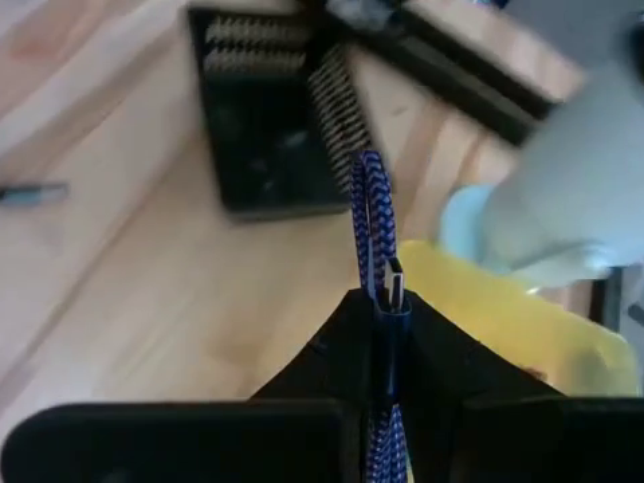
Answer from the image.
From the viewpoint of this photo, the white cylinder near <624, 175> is 19.3 centimetres away.
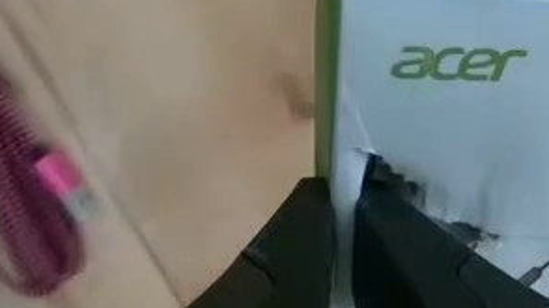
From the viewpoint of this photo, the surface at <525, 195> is 10.7 centimetres away.
